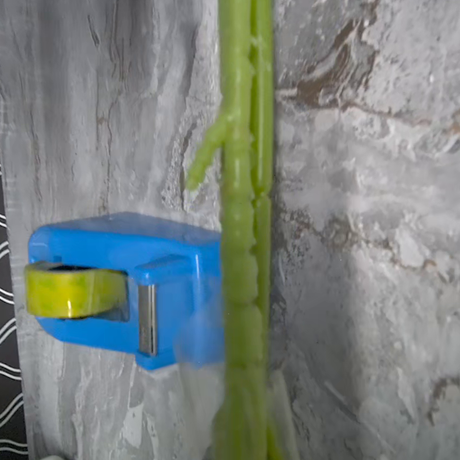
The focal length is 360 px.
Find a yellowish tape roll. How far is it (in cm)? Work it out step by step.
Position in the image: (67, 291)
Endpoints: (26, 288), (126, 293)
Apparent size = √((126 − 26)² + (293 − 288)²) = 100 px
Real size ≈ 4.0 cm
Distance = focal length × real size / apparent size = 360 × 4.0 / 100 = 14.4 cm
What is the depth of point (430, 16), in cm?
9.5
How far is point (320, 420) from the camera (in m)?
0.14
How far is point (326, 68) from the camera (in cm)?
11.6
